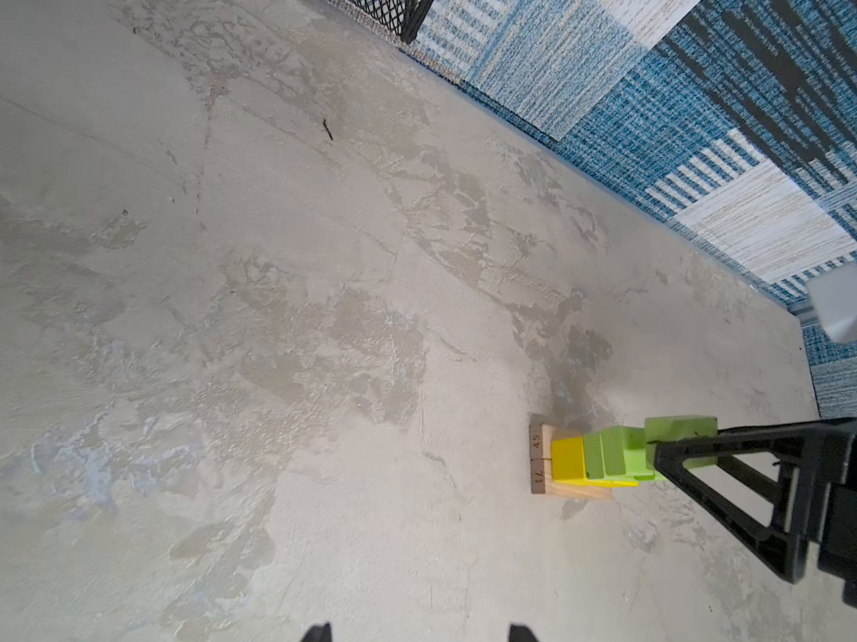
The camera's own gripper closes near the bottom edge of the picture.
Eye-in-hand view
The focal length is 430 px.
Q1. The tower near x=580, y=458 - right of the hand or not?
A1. yep

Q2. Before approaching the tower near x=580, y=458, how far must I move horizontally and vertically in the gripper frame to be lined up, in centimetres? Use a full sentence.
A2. The alignment correction needed for the tower near x=580, y=458 in gripper coordinates is 11.7 centimetres right and 10.4 centimetres down.

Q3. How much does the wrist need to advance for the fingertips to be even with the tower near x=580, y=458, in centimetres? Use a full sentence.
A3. Along where the gripper points, the separation between its tips and the tower near x=580, y=458 is 18.3 centimetres.

